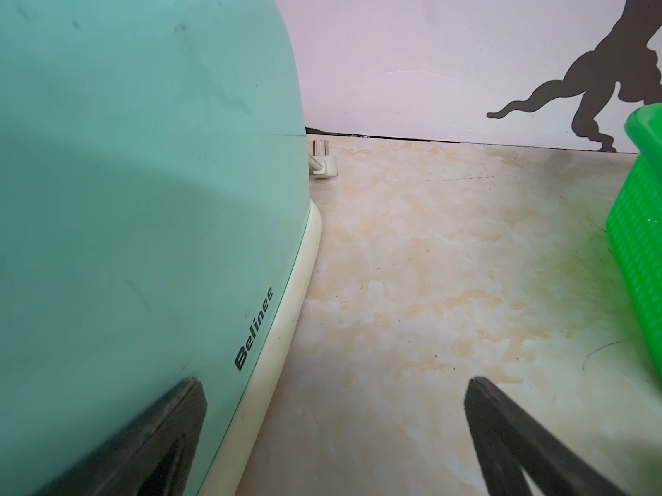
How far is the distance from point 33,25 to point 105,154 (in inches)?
0.92

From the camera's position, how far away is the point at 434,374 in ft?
0.609

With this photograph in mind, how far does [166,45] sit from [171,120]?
1.9 centimetres

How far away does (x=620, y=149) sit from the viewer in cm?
40.3

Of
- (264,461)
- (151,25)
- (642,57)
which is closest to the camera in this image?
(151,25)

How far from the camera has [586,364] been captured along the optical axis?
0.625ft

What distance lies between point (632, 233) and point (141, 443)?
32.7 cm

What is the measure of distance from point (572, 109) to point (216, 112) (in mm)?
487

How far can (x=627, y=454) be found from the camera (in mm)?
159

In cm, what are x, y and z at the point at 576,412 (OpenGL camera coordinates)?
(14.8, -9.3, -17.2)

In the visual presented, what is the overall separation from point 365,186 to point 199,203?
245 millimetres

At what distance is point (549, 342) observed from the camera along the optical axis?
20.0 centimetres

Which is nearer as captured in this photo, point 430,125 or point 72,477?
point 72,477

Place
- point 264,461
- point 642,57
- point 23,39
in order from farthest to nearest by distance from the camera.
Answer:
point 642,57 > point 264,461 > point 23,39

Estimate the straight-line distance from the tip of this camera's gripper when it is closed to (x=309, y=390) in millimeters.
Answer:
91

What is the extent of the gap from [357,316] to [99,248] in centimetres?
17.3

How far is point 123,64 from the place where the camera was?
6.6 centimetres

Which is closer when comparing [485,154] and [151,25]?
[151,25]

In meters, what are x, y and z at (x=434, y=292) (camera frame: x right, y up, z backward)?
(0.084, -0.034, -0.227)

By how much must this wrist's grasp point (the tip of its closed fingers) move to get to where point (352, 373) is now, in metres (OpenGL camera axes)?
(0.015, -0.030, -0.089)

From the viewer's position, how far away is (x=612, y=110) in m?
0.376

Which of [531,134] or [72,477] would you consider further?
[531,134]

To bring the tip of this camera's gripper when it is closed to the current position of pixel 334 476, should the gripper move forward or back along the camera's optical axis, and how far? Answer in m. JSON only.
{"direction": "forward", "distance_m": 0.055}

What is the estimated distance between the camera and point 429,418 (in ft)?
0.556

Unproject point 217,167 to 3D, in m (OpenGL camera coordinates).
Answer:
(-0.042, 0.028, -0.101)

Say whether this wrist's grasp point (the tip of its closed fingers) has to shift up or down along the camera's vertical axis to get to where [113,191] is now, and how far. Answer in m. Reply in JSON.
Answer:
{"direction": "up", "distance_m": 0.060}

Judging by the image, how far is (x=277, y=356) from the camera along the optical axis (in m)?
0.165
